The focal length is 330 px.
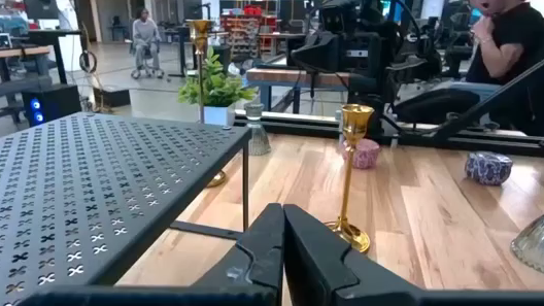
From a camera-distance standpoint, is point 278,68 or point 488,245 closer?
point 488,245

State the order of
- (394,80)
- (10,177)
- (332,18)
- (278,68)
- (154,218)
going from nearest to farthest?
(154,218) → (10,177) → (332,18) → (394,80) → (278,68)

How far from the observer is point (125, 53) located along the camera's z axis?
5.311 metres

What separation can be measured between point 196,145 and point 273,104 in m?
2.003

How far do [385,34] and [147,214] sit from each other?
58.5 cm

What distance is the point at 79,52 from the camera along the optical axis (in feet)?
15.566

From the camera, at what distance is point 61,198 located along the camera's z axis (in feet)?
0.693

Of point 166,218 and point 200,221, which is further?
point 200,221

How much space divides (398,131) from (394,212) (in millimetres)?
321

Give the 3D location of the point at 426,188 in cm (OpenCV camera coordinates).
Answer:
(24.8, 5.7, 54.8)

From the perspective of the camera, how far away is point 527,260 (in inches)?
14.91

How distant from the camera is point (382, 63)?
0.664 m

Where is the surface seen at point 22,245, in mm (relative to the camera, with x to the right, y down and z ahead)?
(-131, 49, 165)

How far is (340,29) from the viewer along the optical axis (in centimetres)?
58.2

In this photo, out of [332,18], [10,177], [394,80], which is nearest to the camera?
[10,177]

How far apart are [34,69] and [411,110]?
4.095 meters

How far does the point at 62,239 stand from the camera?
0.172m

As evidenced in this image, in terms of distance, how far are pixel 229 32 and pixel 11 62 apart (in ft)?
9.426

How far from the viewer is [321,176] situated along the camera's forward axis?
576 mm

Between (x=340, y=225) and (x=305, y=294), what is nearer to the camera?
(x=305, y=294)

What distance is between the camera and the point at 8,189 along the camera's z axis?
22.0cm

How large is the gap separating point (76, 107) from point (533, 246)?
12.876 ft

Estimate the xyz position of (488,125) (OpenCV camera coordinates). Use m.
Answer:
(0.488, -0.062, 0.778)
